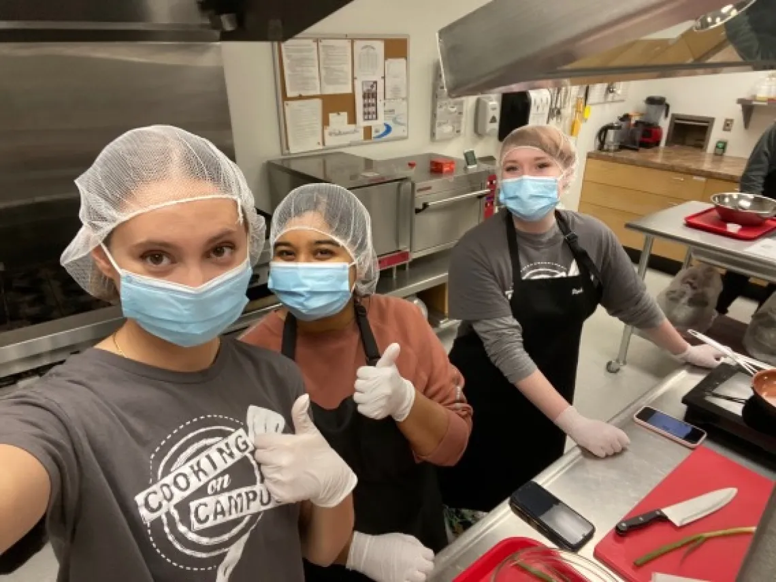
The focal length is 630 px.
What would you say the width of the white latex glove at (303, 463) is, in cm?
Around 10.5 centimetres
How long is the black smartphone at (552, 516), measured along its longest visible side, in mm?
Around 147 millimetres
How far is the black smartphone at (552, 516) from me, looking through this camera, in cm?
Around 106.1 centimetres
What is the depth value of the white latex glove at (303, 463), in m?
Around 0.873 metres
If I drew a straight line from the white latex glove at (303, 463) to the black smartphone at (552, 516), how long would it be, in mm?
Around 455 millimetres
